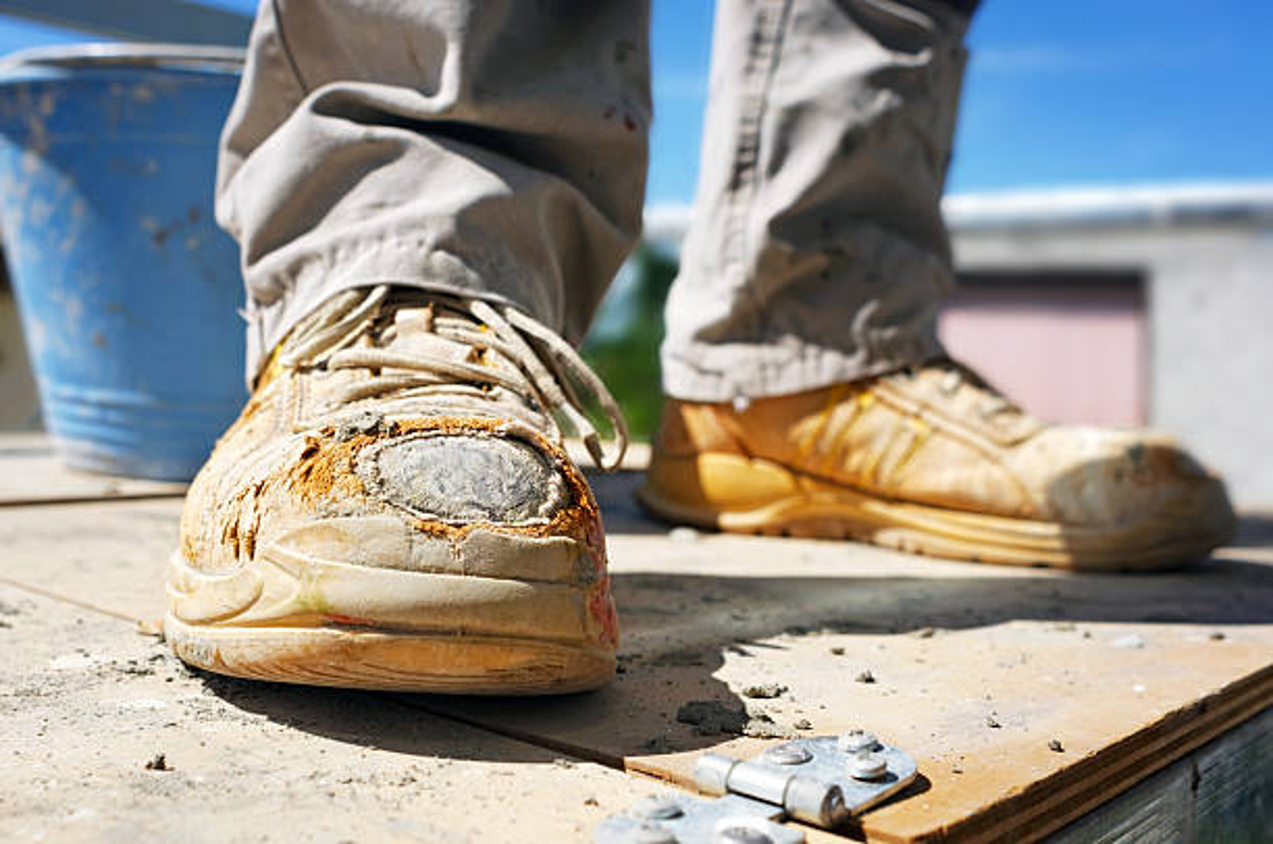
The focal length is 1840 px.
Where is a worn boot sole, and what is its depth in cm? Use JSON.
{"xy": [899, 520], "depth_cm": 89.8}
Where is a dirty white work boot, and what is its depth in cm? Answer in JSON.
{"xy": [934, 475], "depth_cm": 88.6}
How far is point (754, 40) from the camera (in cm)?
89.4
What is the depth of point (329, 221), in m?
0.73
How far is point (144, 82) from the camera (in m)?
1.02
